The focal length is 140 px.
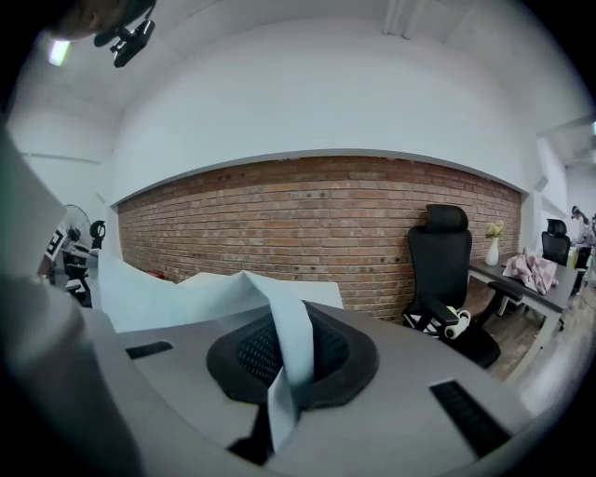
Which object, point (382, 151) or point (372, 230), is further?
point (372, 230)

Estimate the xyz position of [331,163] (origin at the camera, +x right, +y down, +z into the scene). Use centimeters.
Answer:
(20.3, -43.7, 79.7)

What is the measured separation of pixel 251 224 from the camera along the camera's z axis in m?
0.917

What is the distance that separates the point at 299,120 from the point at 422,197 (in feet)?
2.970

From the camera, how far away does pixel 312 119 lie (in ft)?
2.129

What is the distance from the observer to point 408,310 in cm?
67.5

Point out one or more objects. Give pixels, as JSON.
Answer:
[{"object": "lit lamp", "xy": [60, 52]}]

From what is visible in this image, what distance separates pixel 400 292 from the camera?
2.710 feet

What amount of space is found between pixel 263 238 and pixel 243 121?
766 millimetres

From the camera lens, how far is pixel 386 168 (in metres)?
0.748

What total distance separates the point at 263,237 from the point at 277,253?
14.9 centimetres

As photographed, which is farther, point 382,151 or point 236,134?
point 236,134

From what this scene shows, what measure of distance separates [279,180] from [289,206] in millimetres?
179

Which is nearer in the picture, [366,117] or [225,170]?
[366,117]

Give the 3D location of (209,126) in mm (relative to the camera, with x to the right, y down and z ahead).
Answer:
(-611, -748, 729)

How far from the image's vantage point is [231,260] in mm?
972

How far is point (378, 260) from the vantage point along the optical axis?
2.713 ft

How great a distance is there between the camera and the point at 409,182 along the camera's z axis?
0.736m
